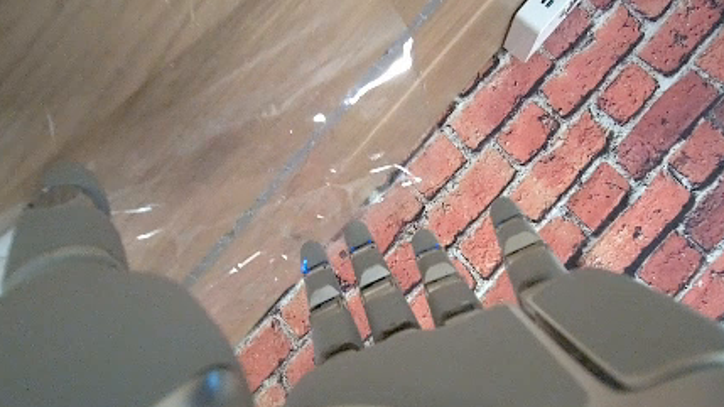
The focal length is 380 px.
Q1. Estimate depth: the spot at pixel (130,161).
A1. Its depth is about 196 millimetres.

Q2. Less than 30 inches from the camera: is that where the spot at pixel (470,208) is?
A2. Yes

